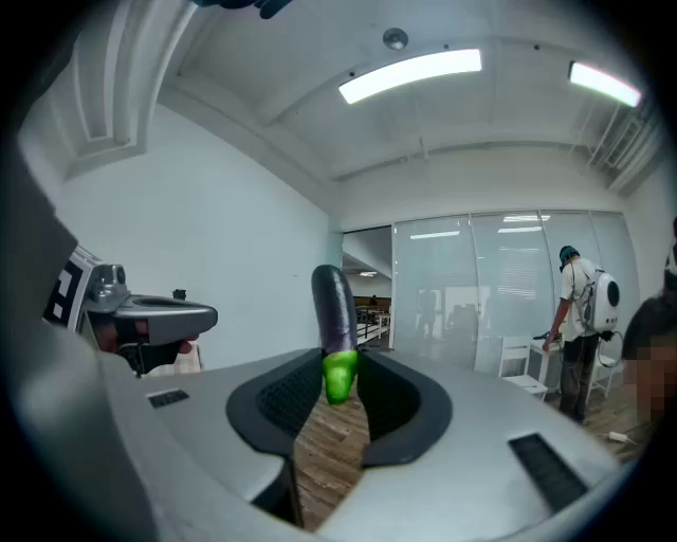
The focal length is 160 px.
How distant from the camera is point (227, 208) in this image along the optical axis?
1245mm

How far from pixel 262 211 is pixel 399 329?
231.0 centimetres

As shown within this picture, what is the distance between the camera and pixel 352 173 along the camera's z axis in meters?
2.771

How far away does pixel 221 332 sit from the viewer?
1161 mm

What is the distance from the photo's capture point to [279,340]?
170.1 centimetres

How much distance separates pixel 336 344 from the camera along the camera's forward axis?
109mm

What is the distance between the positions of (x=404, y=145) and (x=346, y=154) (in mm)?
974

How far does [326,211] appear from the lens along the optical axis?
272.7 cm

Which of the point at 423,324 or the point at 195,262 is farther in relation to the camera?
the point at 423,324

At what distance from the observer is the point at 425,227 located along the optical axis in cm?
213.0

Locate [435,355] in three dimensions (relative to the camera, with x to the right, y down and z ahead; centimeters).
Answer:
(128.4, 116.4, 180.2)

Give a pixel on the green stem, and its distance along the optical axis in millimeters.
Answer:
[339, 373], 97 millimeters

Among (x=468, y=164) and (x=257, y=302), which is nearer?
(x=257, y=302)

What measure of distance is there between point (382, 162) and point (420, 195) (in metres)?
0.924

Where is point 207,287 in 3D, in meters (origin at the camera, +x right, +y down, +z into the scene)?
(-1.096, 0.157, 1.102)

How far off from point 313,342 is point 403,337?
4.251 ft

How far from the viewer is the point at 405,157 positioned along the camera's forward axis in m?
2.271

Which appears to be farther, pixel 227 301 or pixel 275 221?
pixel 275 221
